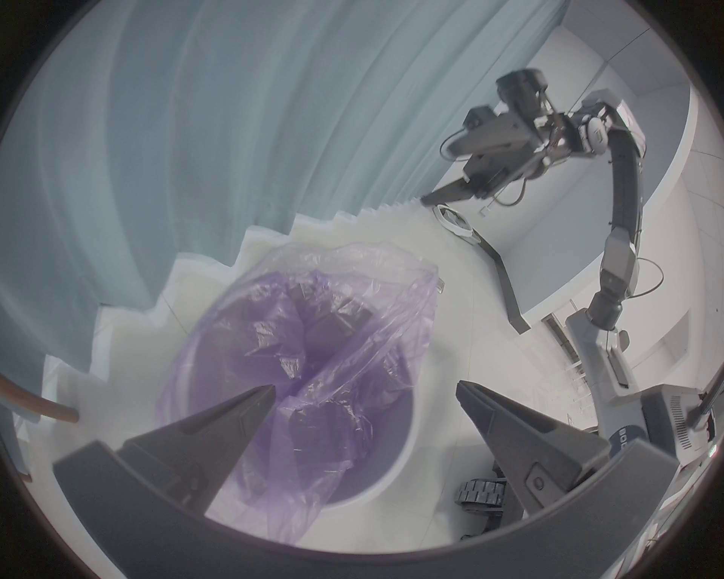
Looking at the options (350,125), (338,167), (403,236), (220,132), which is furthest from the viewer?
(403,236)

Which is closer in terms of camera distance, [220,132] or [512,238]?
[220,132]

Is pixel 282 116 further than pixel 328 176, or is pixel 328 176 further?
pixel 328 176

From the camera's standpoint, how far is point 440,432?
42.3 centimetres

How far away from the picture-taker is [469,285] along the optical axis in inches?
41.33

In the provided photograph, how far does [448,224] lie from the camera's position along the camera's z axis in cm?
148.0

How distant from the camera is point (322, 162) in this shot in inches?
19.17

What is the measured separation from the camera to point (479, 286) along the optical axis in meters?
1.12

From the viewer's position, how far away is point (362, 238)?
0.79 meters

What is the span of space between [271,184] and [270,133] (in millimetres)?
120

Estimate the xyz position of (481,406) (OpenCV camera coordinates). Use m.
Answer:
(0.049, 0.048, 0.065)

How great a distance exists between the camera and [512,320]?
1.05 meters

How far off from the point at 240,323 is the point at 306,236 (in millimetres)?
533

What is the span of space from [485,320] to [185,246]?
3.831ft

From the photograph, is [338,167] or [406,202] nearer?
[338,167]

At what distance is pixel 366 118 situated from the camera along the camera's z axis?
0.41m

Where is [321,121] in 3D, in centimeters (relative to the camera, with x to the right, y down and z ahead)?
(-8.0, -33.6, 31.0)

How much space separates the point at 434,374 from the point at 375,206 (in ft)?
2.56

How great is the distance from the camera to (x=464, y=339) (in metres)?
0.71

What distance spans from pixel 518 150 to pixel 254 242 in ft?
1.92

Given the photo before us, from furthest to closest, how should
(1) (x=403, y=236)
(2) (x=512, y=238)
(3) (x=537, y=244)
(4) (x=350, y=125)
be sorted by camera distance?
(2) (x=512, y=238), (3) (x=537, y=244), (1) (x=403, y=236), (4) (x=350, y=125)

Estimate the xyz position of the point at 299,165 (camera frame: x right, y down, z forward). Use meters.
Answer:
(-0.136, -0.273, 0.374)

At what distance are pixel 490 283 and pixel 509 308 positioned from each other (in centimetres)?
23.2
